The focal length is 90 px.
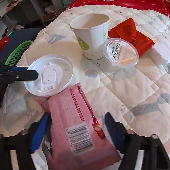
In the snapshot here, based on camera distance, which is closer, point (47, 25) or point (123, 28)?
point (123, 28)

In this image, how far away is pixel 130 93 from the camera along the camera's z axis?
5.59 inches

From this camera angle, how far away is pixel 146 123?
0.106 metres

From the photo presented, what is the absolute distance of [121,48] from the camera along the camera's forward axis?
0.518 ft

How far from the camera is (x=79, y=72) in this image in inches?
7.04

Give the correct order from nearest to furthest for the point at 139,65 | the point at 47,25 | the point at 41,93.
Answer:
the point at 41,93
the point at 139,65
the point at 47,25

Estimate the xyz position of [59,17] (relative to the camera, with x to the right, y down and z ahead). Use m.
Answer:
(-0.113, -0.325, 0.354)

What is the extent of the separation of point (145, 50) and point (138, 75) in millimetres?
64

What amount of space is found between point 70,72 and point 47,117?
9.4 cm

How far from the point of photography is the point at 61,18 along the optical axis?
1.101 feet

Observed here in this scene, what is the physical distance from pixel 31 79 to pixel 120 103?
0.154 m

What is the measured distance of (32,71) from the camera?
144mm

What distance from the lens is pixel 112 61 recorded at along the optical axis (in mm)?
153

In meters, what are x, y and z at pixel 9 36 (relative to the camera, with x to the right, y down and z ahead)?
(-1.530, -1.050, 1.271)

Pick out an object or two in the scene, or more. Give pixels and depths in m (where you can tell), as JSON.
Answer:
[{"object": "tub", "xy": [121, 53], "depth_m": 0.157}, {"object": "cup", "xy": [91, 36], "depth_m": 0.135}, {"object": "packet", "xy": [131, 31], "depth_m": 0.168}, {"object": "bed", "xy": [152, 80], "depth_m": 0.147}, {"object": "wrapper", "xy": [74, 123]}, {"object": "block", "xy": [162, 54]}]

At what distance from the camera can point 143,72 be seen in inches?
6.26

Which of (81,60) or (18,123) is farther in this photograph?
(81,60)

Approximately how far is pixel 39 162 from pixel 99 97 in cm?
14.8
